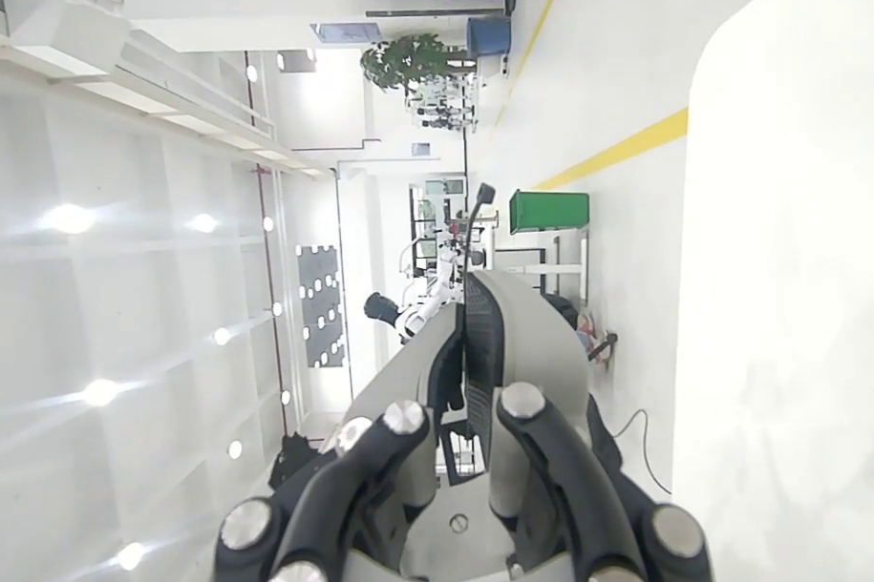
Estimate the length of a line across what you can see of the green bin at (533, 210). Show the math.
Physical size ≈ 48.0 cm
Opposite edges: (509, 212), (588, 212)
Size in pixels = 588 - 509 = 79 px
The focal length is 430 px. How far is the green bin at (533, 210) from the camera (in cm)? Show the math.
Distance from the camera = focal length · physical size / size in pixels = 430 · 48.0 / 79 = 261.3 cm
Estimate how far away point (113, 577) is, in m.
4.130
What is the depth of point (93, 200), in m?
4.242
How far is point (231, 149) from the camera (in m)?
6.286
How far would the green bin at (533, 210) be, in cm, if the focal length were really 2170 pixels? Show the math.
Distance from the camera = focal length · physical size / size in pixels = 2170 · 48.0 / 79 = 1318.5 cm
